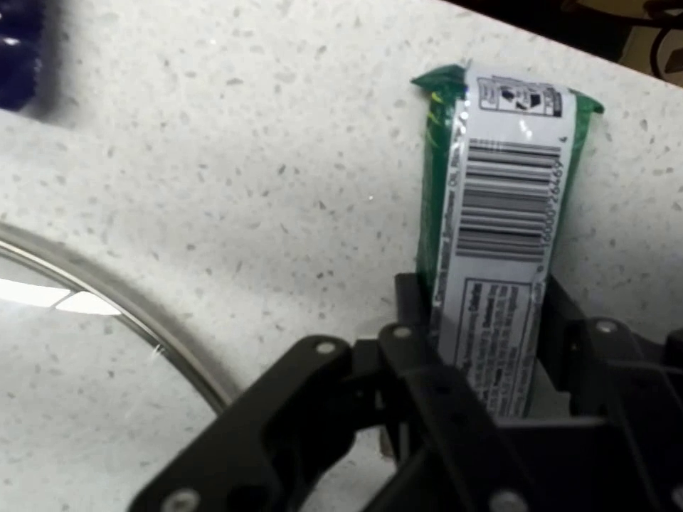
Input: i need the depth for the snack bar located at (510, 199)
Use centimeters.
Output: 13.9
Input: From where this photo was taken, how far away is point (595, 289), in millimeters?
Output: 171
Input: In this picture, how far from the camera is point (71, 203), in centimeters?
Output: 16.9
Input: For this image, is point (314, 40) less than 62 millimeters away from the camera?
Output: no
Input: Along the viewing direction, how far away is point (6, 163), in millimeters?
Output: 166
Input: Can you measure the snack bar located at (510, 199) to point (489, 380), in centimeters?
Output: 5.6
